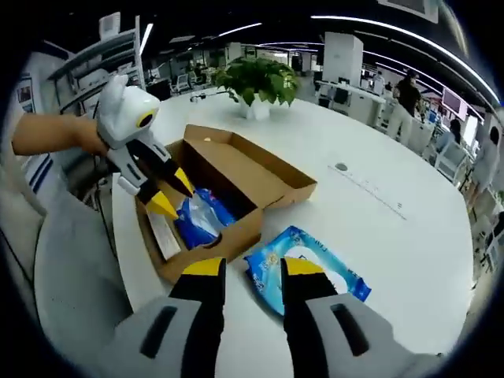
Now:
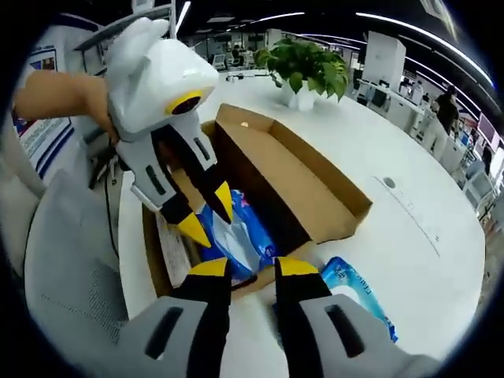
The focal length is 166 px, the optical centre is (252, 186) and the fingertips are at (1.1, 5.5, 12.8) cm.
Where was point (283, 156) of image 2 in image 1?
[239, 159]
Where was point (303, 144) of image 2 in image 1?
[256, 148]
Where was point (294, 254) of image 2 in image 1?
[247, 219]
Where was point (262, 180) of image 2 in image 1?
[224, 178]
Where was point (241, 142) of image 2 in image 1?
[205, 153]
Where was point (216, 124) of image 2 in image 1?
[184, 142]
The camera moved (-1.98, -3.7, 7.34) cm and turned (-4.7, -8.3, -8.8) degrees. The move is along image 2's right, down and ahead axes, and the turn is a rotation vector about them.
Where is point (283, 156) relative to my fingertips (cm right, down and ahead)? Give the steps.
Match in image 1: (239, 159)
Lens distortion: small
With the camera's turn undone = (239, 159) rotated by (4.7, 8.3, 8.8) degrees = (268, 145)
Disparity in x = 268 − 283 = -15 px
Pixels from centre = 268 − 252 = 16 px
Depth = (focal length × move right − pixels from centre × move ahead) / disparity = (166 × (-1.98) − 16 × 7.34) / (-15) = (-328.68 − 117.44) / (-15) = -446.12 / (-15) = 29.7 cm
Right of the camera = (x − centre x) × depth / focal length = (283 − 252) × 29.7 / 166 = 5.5 cm
Down from the camera = (y − centre y) × depth / focal length = (156 − 186) × 29.7 / 166 = -5.4 cm
Offset = (right, down, depth) − fingertips = (5.5, -5.4, 29.7) − (1.1, 5.5, 12.8) = (4.4, -10.9, 16.9) cm
Between the fingers? no
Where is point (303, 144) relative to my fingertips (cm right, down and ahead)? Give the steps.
Match in image 1: (256, 148)
Lens distortion: too large to triangulate
Depth by eye ≈ 32.3 cm
Right of the camera ≈ 10.4 cm
Down from the camera ≈ -8.6 cm
Offset = (right, down, depth) − fingertips = (10.4, -8.6, 32.3) − (1.1, 5.5, 12.8) = (9.3, -14.1, 19.5) cm
Between the fingers? no
